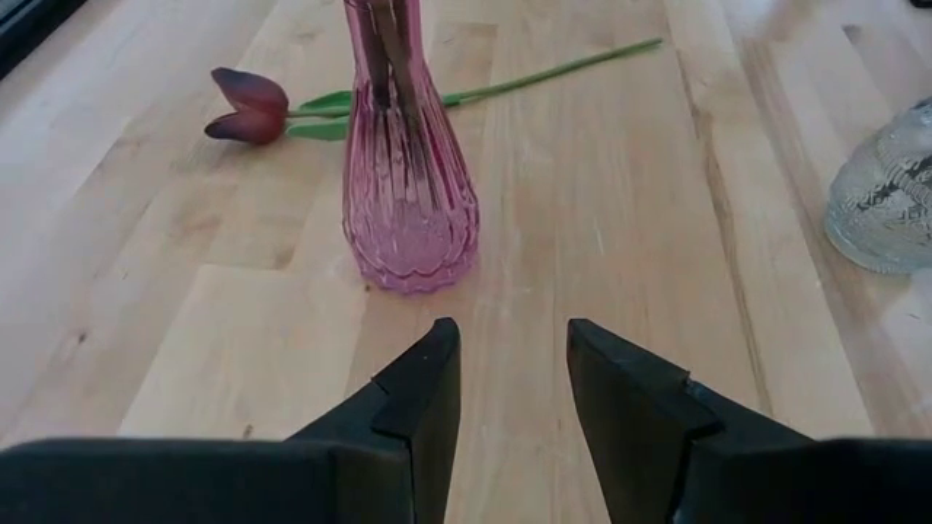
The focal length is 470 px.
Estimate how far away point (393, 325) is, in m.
0.230
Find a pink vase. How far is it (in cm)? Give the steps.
Pixel: (409, 195)
Opposite edges: (347, 147), (457, 147)
Size in pixels = 457 - 347 = 110 px
Physical size ≈ 4.7 cm
Depth = focal length × physical size / size in pixels = 470 × 4.7 / 110 = 20.1 cm
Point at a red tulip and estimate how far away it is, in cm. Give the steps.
Pixel: (254, 124)
Opposite edges: (242, 139), (252, 74)
Size in pixels = √((252 - 242)² + (139 - 74)²) = 66 px
Physical size ≈ 4.0 cm
Depth = focal length × physical size / size in pixels = 470 × 4.0 / 66 = 28.5 cm
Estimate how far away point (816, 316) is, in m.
0.234
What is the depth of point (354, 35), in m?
0.160
